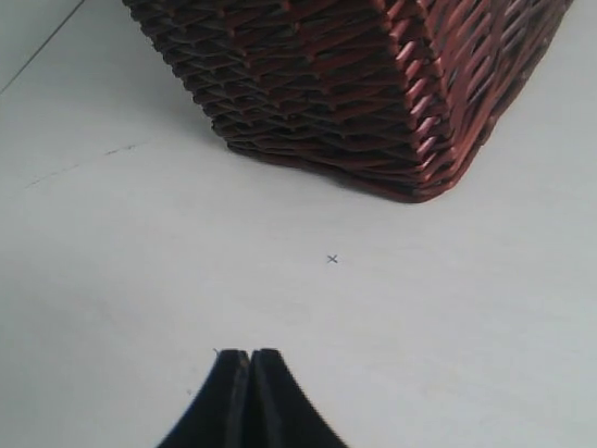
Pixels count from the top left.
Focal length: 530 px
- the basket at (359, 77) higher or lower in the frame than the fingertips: Higher
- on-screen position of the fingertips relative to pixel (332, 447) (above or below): Above
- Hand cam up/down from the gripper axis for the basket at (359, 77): Up
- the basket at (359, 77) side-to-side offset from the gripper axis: 6.7 cm right
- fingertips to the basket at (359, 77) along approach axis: 21.8 cm
